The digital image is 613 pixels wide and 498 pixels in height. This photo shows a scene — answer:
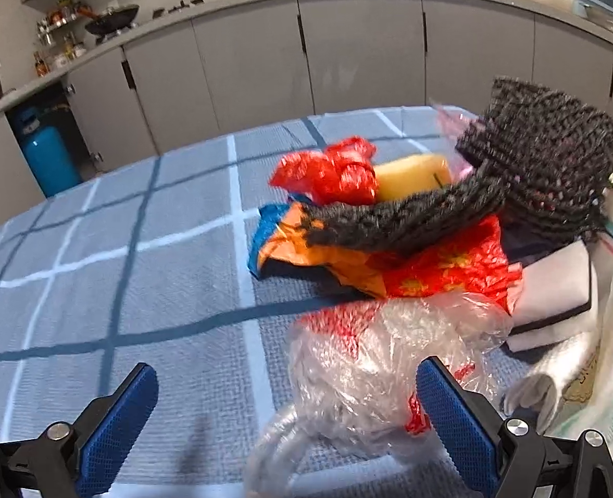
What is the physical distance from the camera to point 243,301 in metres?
0.204

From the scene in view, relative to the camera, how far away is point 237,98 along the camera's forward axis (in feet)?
3.964

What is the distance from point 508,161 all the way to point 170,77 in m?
1.424

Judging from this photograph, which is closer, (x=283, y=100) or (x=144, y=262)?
(x=144, y=262)

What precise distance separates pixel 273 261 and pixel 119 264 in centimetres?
14.5

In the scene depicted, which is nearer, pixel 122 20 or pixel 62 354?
pixel 62 354

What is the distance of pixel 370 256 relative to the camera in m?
0.188

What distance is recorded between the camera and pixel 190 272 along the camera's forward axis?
23.3 centimetres

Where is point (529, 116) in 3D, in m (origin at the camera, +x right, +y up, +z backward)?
(0.132, 0.079, -0.143)

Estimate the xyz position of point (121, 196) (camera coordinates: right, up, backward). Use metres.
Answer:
(-0.229, 0.069, -0.351)

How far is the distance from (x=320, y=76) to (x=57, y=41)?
1.909 metres

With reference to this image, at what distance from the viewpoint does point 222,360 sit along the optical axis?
172mm

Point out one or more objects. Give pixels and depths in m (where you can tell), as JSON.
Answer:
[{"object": "blue checked tablecloth", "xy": [79, 306], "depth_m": 0.218}, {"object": "red bag", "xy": [329, 176], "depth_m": 0.216}, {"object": "clear crumpled plastic bag", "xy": [371, 363]}, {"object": "yellow sponge", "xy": [413, 173], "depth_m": 0.226}, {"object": "orange wrapper", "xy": [314, 254]}, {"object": "blue gas cylinder", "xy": [48, 160], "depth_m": 1.261}]

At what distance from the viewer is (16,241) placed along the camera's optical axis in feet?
1.049

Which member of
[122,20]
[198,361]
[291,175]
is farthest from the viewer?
[122,20]

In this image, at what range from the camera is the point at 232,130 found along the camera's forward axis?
1.317m

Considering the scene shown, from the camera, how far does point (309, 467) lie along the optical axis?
123mm

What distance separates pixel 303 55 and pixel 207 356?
116.6cm
